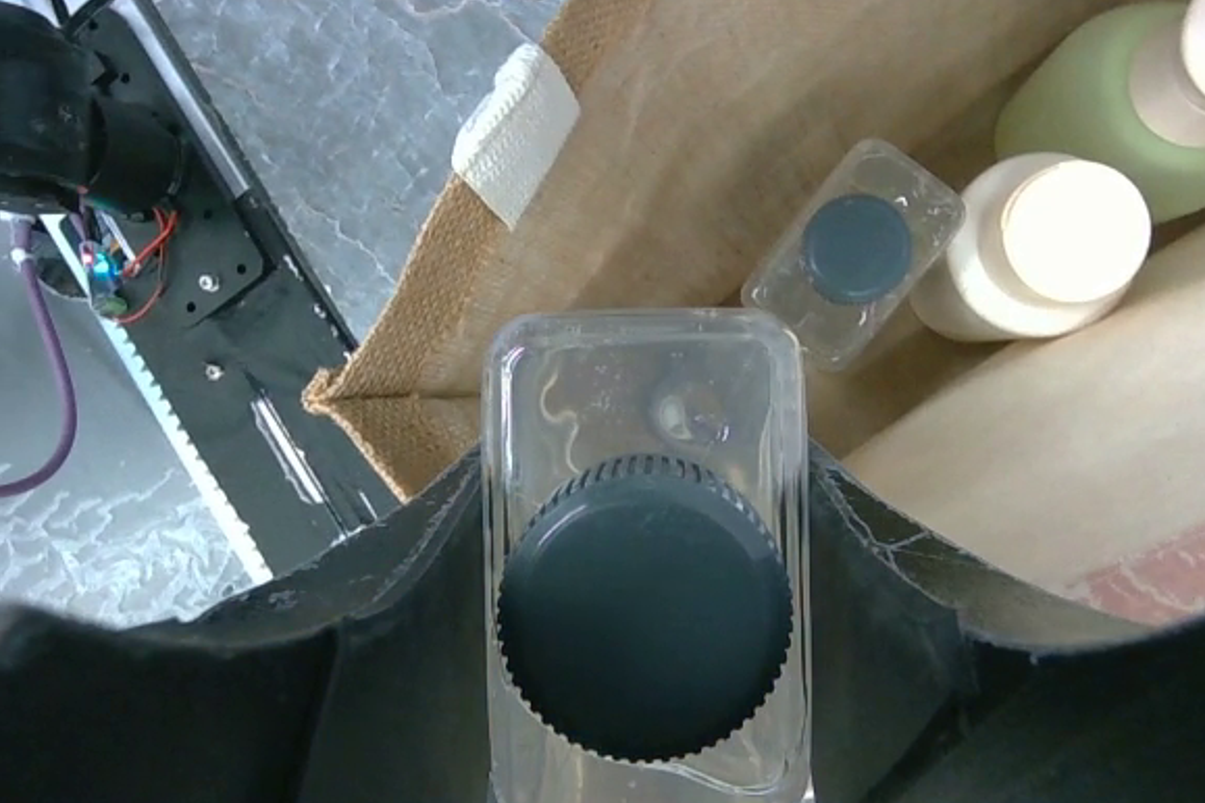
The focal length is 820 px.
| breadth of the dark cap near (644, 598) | 3.7 centimeters. |
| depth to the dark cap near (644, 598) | 10.2 centimeters. |
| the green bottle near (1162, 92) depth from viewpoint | 25.9 centimeters. |
